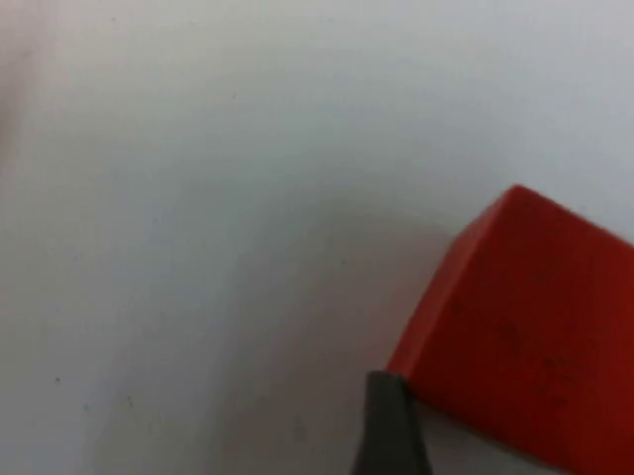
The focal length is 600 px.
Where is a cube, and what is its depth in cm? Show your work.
Location: (525, 317)
Opposite edges: (498, 440), (608, 232)
Size in pixels = √((608 − 498)² + (440 − 232)²) = 235 px
Physical size ≈ 4.7 cm
Distance = focal length × physical size ÷ size in pixels = 600 × 4.7 ÷ 235 = 12.0 cm
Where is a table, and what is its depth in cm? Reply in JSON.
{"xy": [198, 198], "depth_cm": 17.3}
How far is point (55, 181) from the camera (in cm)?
17.5
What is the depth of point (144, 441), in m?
0.159
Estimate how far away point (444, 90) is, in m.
0.179
